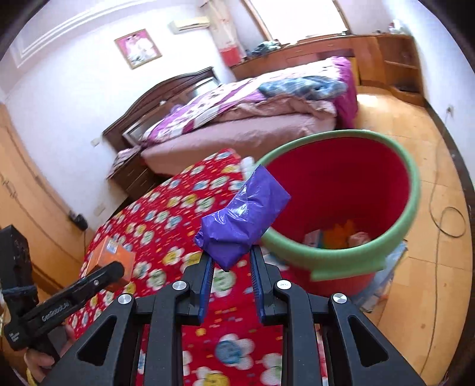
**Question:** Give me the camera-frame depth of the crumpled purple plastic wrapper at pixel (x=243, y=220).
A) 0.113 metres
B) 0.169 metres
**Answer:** A) 0.113 metres

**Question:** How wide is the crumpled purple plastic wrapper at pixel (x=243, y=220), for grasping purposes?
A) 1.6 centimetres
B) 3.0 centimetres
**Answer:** B) 3.0 centimetres

